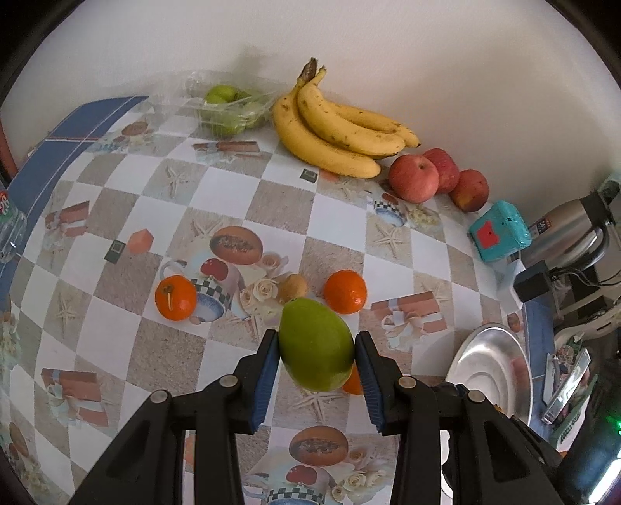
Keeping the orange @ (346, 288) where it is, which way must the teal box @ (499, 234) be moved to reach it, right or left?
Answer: left
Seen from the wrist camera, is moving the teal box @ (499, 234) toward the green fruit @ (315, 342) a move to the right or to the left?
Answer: left
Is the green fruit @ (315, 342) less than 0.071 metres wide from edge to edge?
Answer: Yes.
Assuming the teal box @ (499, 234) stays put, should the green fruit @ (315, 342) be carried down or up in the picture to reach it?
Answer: up
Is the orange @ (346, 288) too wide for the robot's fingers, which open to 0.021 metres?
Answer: Yes.
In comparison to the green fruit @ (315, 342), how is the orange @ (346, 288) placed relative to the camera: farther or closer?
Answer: farther
